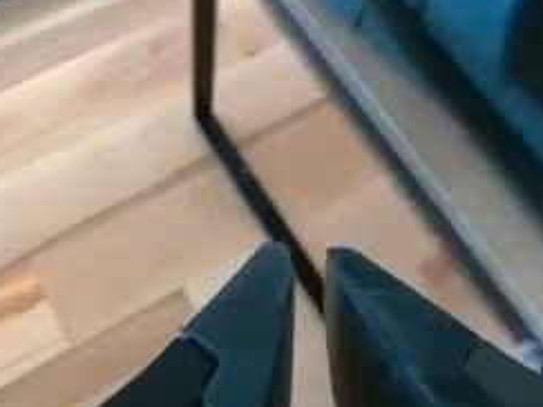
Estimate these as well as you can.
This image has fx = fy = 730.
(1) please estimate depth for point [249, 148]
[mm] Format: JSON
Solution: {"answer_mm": 357}
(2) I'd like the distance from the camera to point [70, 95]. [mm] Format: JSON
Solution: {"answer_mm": 360}
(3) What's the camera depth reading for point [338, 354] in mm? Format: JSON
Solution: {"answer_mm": 93}
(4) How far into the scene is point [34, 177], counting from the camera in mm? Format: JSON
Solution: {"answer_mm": 341}
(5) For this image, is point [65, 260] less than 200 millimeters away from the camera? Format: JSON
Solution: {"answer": false}
